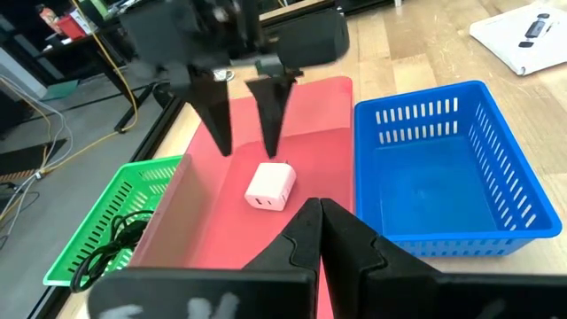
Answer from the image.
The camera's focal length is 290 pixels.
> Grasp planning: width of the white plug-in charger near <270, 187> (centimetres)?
4.3
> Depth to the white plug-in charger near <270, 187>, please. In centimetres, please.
29.3
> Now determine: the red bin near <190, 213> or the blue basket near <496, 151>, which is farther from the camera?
red bin
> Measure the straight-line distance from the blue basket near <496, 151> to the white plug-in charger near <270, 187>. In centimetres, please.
19.8
